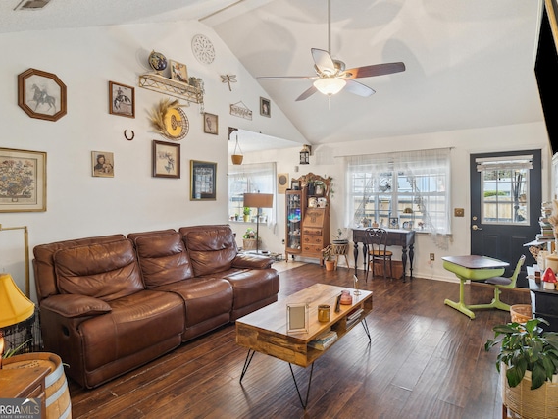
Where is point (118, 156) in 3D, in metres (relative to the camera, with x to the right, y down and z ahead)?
(-1.67, -0.55, 3.46)

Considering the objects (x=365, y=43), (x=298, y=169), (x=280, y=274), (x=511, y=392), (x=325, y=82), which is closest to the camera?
(x=511, y=392)

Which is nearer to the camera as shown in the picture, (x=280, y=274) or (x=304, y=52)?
(x=304, y=52)

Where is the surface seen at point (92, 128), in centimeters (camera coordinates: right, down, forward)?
(-182, -80, 325)

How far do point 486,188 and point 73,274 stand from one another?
17.5ft

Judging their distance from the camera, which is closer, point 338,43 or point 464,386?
point 464,386

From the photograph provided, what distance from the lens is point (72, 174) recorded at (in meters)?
3.12

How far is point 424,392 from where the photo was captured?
7.18 feet

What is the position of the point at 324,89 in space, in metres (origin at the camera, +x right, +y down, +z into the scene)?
(0.44, -1.15, 3.09)

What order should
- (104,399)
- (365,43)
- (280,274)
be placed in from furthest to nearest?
(280,274), (365,43), (104,399)

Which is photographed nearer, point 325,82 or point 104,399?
point 104,399

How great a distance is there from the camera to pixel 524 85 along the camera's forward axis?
13.0 feet

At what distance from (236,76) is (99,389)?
411 cm

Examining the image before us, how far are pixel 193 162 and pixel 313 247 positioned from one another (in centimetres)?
309

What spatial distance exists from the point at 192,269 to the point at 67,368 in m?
1.51

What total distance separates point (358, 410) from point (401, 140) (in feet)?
15.0

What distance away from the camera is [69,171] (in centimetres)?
309

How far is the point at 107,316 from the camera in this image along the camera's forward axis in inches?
95.7

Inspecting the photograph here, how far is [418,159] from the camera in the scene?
5.32 metres

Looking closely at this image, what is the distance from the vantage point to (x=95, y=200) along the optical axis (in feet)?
10.7

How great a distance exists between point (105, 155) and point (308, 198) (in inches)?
157

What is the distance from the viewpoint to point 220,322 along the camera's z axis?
330cm

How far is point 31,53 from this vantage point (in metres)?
2.86
